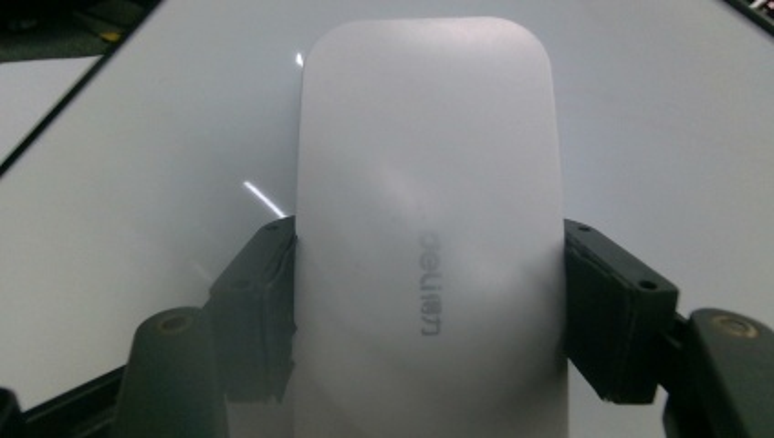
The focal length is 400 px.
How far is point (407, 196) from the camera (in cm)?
8.8
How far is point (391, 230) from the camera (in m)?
0.087
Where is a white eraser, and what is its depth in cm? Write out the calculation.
Position in the image: (428, 358)
Opposite edges: (298, 228), (561, 228)
Size in pixels = 561 - 298 = 263 px
Real size ≈ 5.8 cm
Distance from the camera = focal length * real size / size in pixels = 400 * 5.8 / 263 = 8.8 cm
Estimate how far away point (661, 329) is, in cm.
6.8
